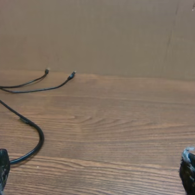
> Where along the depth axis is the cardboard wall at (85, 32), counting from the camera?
The depth is 0.562 metres.
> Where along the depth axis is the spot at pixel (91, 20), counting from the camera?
The depth is 0.543 metres.
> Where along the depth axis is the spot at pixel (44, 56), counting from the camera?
The depth is 0.611 metres.
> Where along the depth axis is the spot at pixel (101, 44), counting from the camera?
The depth is 0.575 metres.
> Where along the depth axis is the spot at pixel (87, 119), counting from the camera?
The depth is 0.399 metres.
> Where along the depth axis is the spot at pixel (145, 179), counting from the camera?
The depth is 0.270 metres.
